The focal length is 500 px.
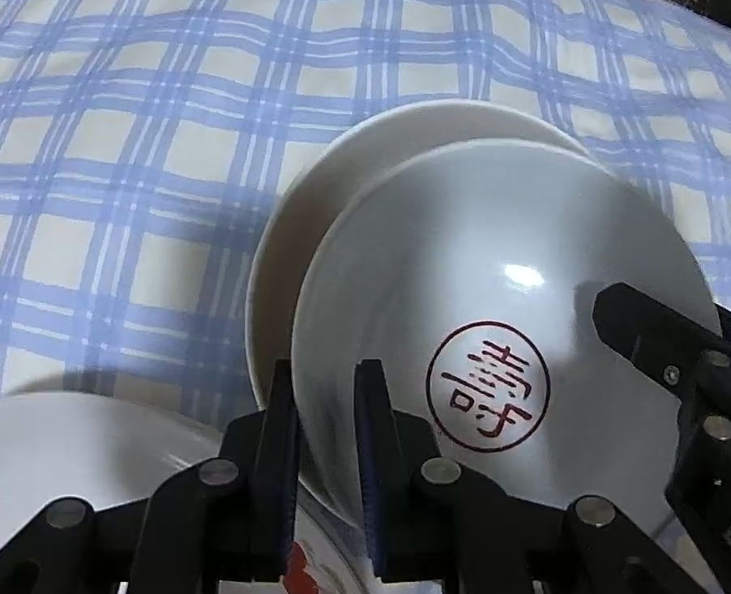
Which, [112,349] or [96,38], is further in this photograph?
[96,38]

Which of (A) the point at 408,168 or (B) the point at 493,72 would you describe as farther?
(B) the point at 493,72

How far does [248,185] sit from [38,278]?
0.10 metres

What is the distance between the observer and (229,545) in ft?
0.23

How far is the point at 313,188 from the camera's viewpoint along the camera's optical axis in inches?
5.53

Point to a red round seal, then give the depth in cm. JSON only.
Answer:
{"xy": [488, 336], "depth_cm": 15.1}

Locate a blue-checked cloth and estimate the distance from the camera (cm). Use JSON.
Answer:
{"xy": [79, 142], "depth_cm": 19.6}

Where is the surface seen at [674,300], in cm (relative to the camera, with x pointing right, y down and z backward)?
(8.9, 0.3, -12.4)

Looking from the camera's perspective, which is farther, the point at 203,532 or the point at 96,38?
the point at 96,38

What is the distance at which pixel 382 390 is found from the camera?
108 mm

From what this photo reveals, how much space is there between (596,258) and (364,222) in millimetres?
73

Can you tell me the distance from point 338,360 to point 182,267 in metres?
0.09

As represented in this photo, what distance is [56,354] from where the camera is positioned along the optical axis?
0.557ft

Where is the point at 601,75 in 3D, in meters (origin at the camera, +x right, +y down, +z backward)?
(0.144, -0.128, -0.254)

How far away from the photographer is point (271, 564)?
0.225ft

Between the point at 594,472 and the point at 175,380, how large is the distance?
146 mm

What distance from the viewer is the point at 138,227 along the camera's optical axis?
0.19 meters

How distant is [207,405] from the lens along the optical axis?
17.4cm

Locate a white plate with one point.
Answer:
(338, 190)

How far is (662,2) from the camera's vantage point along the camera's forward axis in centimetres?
30.1
